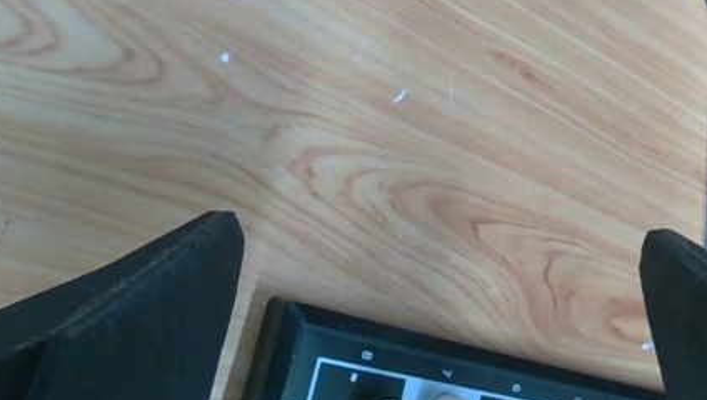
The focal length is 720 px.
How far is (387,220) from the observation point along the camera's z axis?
10.02 inches

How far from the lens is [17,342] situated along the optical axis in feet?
0.28

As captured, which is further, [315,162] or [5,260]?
[315,162]

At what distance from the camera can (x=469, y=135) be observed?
272mm

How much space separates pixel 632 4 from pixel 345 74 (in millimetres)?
158

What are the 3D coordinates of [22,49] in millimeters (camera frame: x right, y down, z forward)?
(-89, -41, 203)

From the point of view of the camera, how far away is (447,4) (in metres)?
0.27

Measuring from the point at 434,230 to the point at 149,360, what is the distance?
165 mm

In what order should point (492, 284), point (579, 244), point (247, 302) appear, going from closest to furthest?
point (247, 302) < point (492, 284) < point (579, 244)

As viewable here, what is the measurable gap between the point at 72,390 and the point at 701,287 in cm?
8.9

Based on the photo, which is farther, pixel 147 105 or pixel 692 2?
pixel 692 2

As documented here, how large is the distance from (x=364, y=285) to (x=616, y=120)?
0.14m

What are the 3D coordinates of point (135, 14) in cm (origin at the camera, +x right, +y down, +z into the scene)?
(-6.3, -5.5, 21.7)

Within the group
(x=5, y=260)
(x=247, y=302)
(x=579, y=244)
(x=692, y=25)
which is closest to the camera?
(x=5, y=260)

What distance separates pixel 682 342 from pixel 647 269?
24 mm

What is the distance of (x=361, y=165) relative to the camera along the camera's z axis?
0.821 feet

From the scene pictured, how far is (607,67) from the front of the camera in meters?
0.31

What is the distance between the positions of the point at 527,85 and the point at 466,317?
97mm

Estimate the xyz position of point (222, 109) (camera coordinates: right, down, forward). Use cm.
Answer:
(-4.0, -2.9, 22.8)

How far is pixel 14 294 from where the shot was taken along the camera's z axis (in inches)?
7.93

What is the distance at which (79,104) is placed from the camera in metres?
0.21

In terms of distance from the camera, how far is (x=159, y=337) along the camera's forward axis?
11.3 centimetres

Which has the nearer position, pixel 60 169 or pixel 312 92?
pixel 60 169
